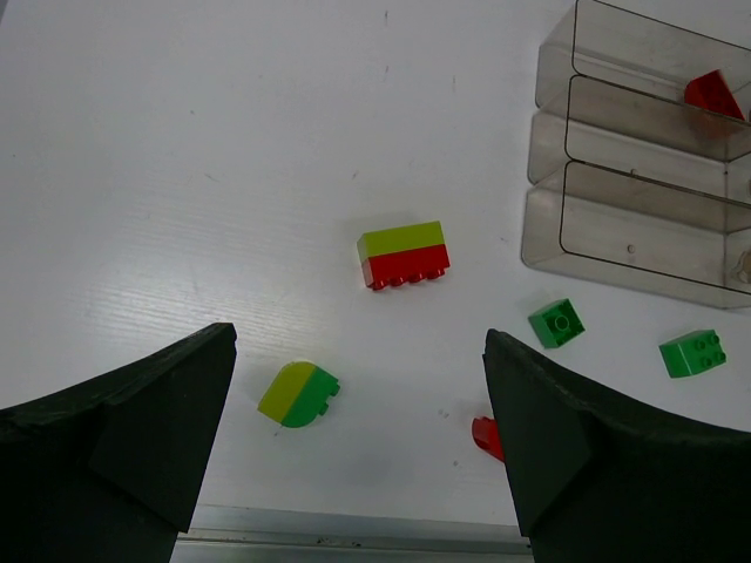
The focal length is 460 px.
If this picture were rotated 180 degrees, would the yellow-green brick at column 411, row 237 end up to the left or right of the green brick at column 695, row 352? Answer in JSON.
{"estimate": "right"}

Sideways bump of the yellow-green lego at column 300, row 389 with the gripper: trailing edge is left or right, camera view? Answer in JSON.
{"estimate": "right"}

To slide the green brick at column 695, row 352 away from the yellow-green brick at column 411, row 237, which way should I push it, right or left, from the camera's view? Answer in JSON.
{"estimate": "right"}

